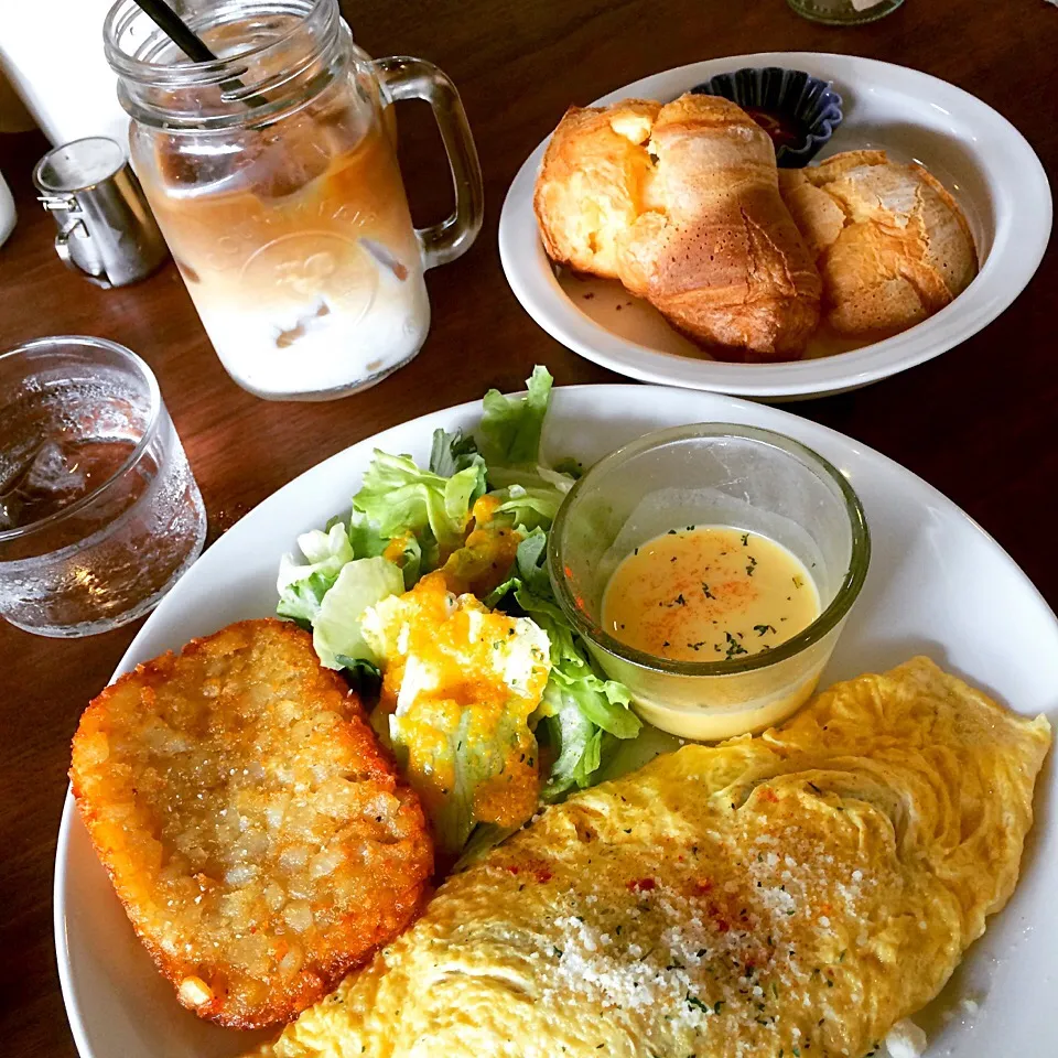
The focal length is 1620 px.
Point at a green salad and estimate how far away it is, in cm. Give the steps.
Location: (482, 582)
Edges: (435, 433), (508, 830)
Apparent size = sqrt((508 - 435)^2 + (830 - 433)^2) = 404 px
Actual size: about 9.8 cm
Depth = focal length * actual size / apparent size = 1620 * 9.8 / 404 = 39.3 cm
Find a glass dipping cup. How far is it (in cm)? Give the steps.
Location: (702, 498)
Edges: (689, 425), (737, 734)
Apparent size = sqrt((737 - 689)^2 + (734 - 425)^2) = 313 px
Actual size: about 7.6 cm
Depth = focal length * actual size / apparent size = 1620 * 7.6 / 313 = 39.3 cm
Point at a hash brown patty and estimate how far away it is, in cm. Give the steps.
Location: (249, 820)
Edges: (183, 651), (319, 995)
Apparent size = sqrt((319 - 183)^2 + (995 - 651)^2) = 370 px
Actual size: about 8.3 cm
Depth = focal length * actual size / apparent size = 1620 * 8.3 / 370 = 36.3 cm
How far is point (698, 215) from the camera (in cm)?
45.8
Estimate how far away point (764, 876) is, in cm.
35.2
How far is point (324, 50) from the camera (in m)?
0.398
